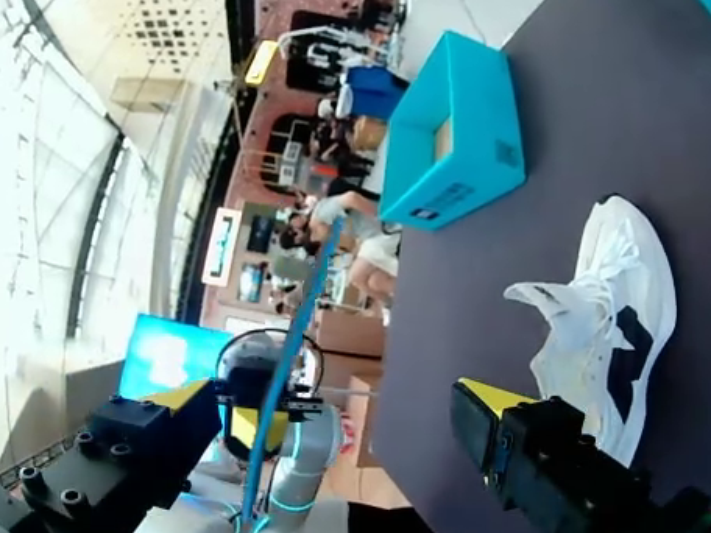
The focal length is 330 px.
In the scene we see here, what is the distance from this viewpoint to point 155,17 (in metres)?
3.79

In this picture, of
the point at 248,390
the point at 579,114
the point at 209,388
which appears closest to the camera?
the point at 209,388

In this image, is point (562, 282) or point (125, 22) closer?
point (562, 282)

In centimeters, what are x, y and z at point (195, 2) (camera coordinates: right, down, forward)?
(-279.1, -479.4, 395.3)

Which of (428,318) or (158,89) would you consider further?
(158,89)

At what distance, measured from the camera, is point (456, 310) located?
629 millimetres

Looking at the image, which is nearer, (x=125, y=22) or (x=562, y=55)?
(x=562, y=55)

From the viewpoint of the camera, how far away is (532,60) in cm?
43.5

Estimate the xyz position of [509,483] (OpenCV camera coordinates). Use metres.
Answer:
(0.040, 0.055, 0.064)

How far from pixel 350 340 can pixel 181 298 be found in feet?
15.12

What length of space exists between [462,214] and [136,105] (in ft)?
22.01

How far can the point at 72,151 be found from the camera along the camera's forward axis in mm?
3574

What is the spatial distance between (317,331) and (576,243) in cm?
286.4

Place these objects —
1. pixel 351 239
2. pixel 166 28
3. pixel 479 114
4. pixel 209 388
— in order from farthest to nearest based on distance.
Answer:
1. pixel 166 28
2. pixel 351 239
3. pixel 479 114
4. pixel 209 388

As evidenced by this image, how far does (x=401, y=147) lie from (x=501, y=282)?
0.48m

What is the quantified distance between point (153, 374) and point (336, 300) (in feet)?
8.51

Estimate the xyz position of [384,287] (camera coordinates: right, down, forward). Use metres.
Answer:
(0.191, 0.139, 2.167)

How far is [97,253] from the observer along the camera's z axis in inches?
178.85

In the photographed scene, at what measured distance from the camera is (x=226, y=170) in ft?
21.62

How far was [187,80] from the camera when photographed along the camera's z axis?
5239mm

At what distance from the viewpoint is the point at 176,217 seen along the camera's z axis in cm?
565.2

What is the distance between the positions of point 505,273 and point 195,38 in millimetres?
6939

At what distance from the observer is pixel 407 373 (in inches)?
31.45
